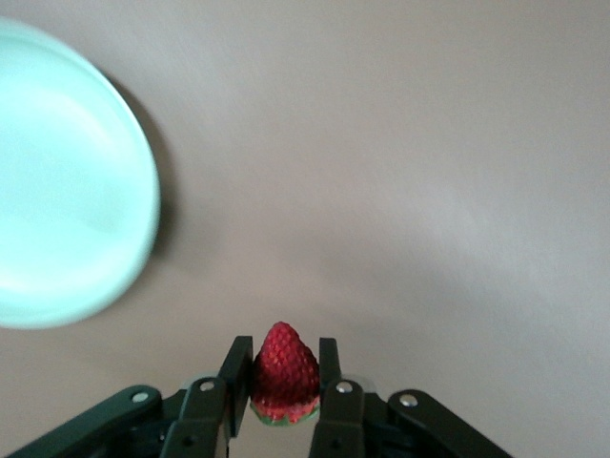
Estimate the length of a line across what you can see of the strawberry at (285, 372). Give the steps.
True span ≈ 3.8 cm
Endpoints: (285, 322), (285, 424)
Span in the image = 424 - 322 = 102 px
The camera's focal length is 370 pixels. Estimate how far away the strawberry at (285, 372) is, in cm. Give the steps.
Distance from the camera = focal length · true span / span in the image = 370 · 3.8 / 102 = 13.8 cm
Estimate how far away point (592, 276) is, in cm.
30.4
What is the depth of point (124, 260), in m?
0.264
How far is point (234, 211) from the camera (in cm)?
27.8
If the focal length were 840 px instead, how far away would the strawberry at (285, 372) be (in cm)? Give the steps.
Distance from the camera = focal length · true span / span in the image = 840 · 3.8 / 102 = 31.3 cm
